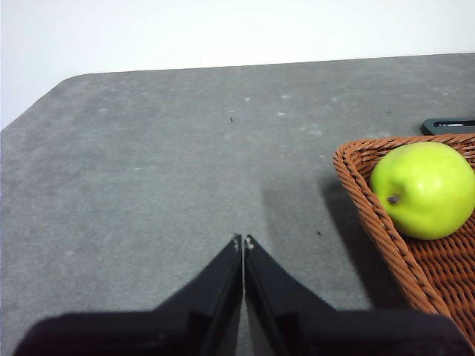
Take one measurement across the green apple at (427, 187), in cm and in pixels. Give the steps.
Actual size: about 7.2 cm
Endpoints: (399, 146), (456, 230)
Size in the image = sqrt((456 - 399)^2 + (230 - 146)^2) = 102 px
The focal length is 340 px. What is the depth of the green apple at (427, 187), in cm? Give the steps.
Distance = focal length * actual size / size in the image = 340 * 7.2 / 102 = 24.0 cm
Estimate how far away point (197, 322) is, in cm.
6.2
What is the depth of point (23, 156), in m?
0.43
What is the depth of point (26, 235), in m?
0.31
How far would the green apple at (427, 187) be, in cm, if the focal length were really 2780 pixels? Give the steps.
Distance = focal length * actual size / size in the image = 2780 * 7.2 / 102 = 196.2 cm
